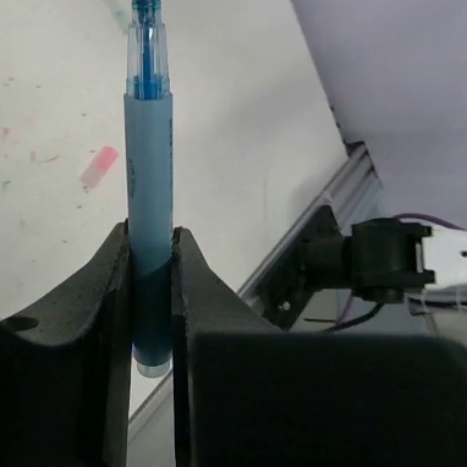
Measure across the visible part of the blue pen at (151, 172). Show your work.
Actual size ≈ 1.0 cm
Opposite edges: (127, 172), (171, 172)
Size in the image = 171 − 127 = 44 px
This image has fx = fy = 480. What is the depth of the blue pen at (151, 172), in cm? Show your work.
Depth = focal length × actual size ÷ size in the image = 480 × 1.0 ÷ 44 = 10.9 cm
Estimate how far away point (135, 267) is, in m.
0.120
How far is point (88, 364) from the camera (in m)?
0.065
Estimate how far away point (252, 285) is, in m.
0.528
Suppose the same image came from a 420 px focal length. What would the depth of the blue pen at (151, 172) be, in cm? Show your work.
Depth = focal length × actual size ÷ size in the image = 420 × 1.0 ÷ 44 = 9.5 cm
